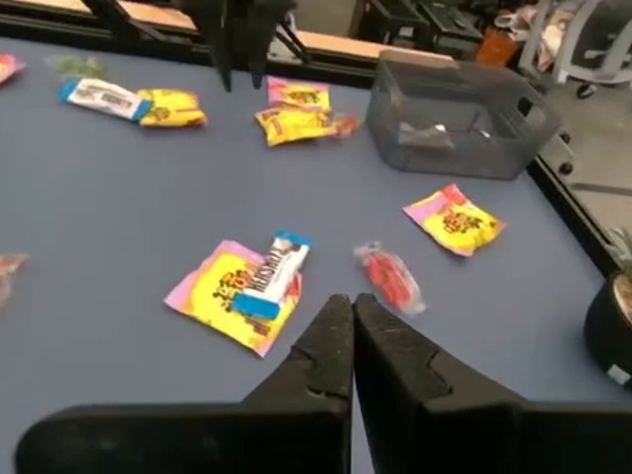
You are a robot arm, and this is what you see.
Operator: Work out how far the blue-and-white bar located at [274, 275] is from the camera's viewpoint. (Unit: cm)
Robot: Approx. 31 cm
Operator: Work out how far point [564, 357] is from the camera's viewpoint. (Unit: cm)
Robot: Approx. 34 cm
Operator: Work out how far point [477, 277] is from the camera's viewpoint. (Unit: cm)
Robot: Approx. 38 cm
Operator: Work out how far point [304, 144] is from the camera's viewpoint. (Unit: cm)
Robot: Approx. 47 cm
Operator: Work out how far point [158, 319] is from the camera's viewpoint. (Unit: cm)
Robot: Approx. 28 cm
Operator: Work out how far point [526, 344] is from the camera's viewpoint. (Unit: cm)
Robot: Approx. 34 cm
